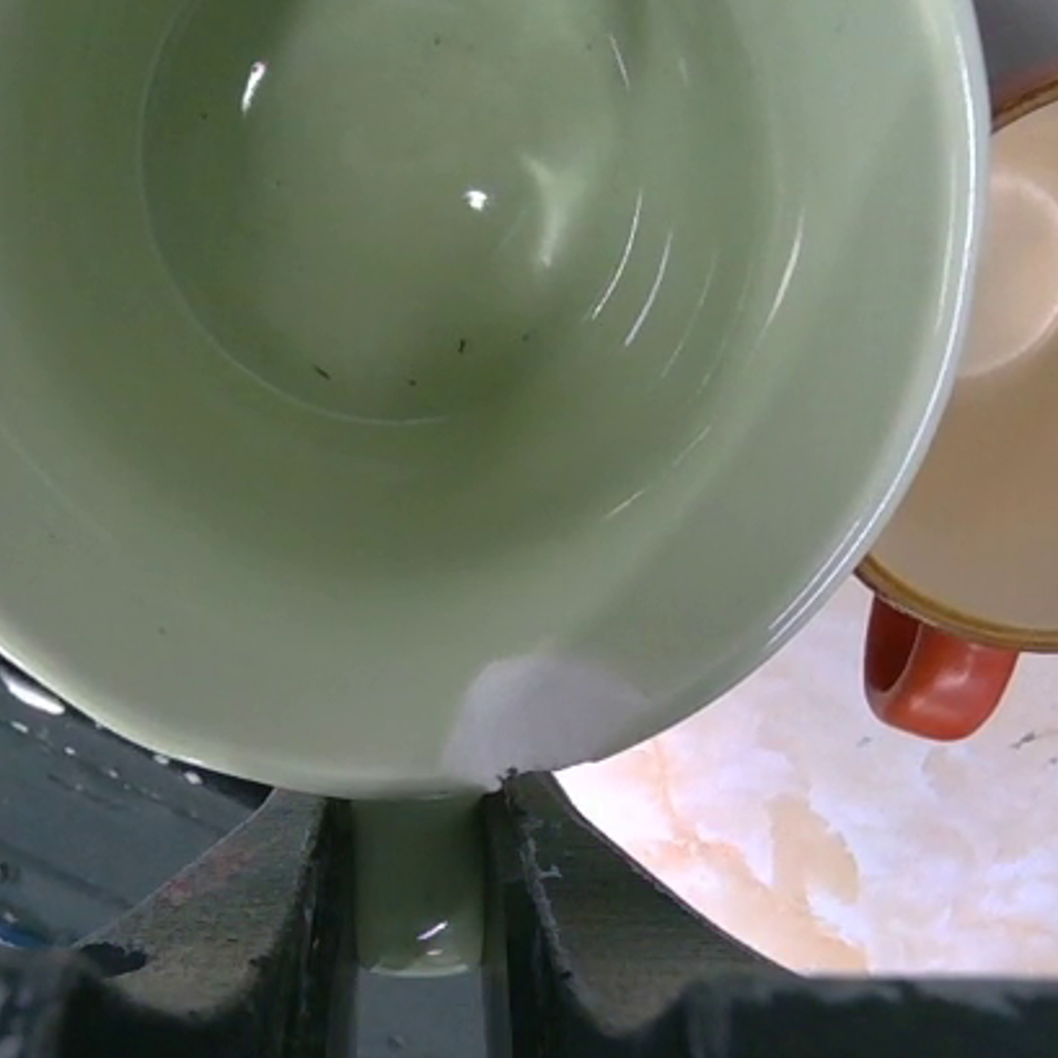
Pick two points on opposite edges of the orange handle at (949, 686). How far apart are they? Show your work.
Actual span ~ 1.7 cm
Opposite edges: (865, 654), (995, 705)
Span in pixels = sqrt((995 - 865)**2 + (705 - 654)**2) = 140 px
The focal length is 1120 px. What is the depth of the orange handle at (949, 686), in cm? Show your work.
Distance = focal length * actual span / span in pixels = 1120 * 1.7 / 140 = 13.6 cm
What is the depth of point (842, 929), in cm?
22.9
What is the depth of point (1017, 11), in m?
0.149
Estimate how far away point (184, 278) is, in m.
0.138
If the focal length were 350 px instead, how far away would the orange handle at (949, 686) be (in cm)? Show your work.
Distance = focal length * actual span / span in pixels = 350 * 1.7 / 140 = 4.2 cm
